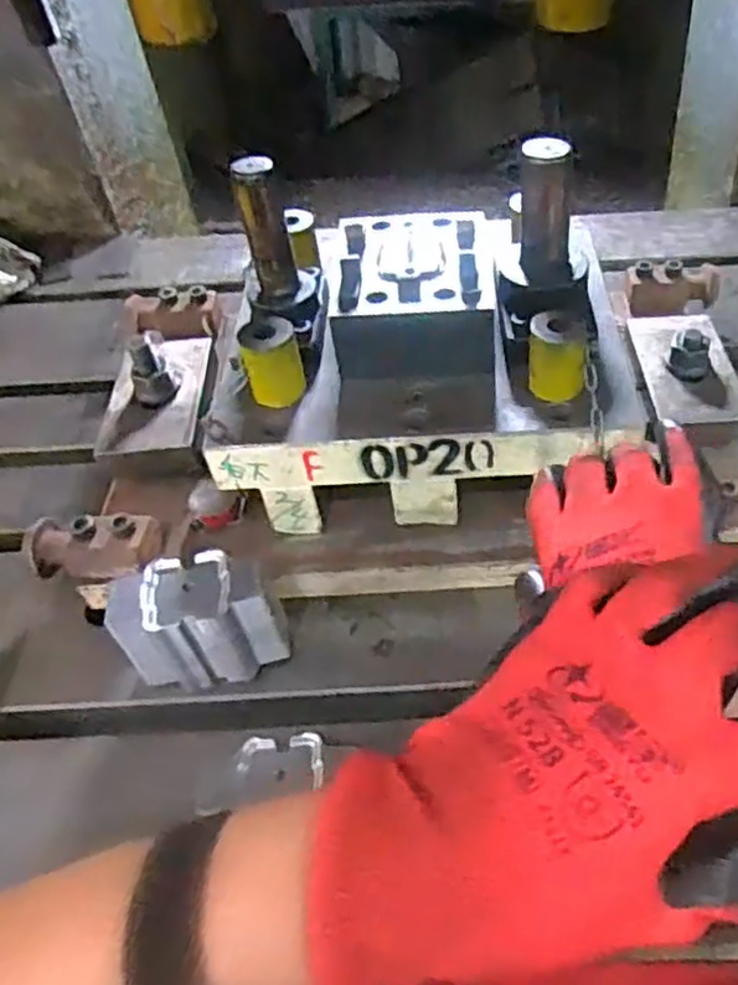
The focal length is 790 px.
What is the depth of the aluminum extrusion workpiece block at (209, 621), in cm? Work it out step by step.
Edge pixels: (103, 620), (286, 620)
True size ≈ 12.8 cm
Size in pixels = 286 - 103 = 183 px
Depth = focal length · true size / size in pixels = 790 · 12.8 / 183 = 55.3 cm
